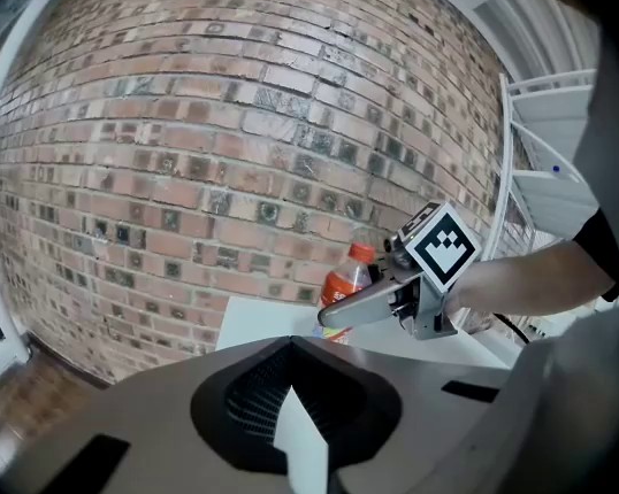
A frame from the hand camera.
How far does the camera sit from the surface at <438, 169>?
17.7 in.
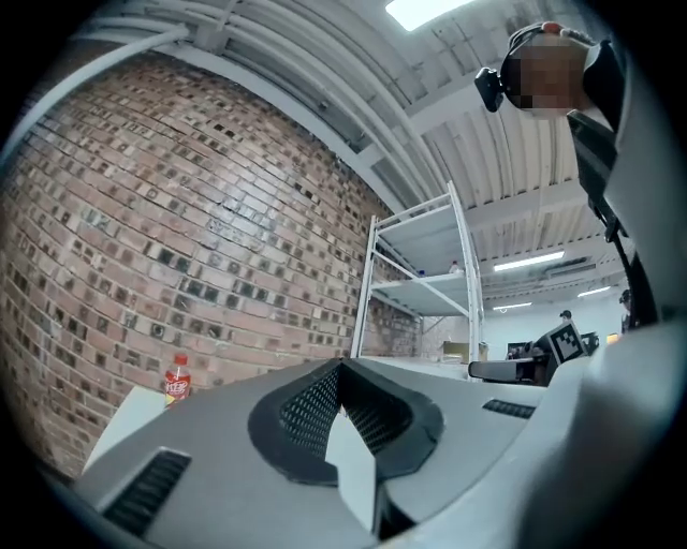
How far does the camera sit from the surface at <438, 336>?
79.9 in.
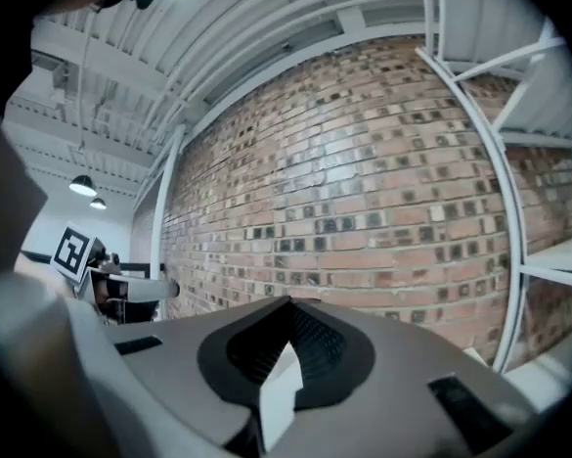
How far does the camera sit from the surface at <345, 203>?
18.6 in.
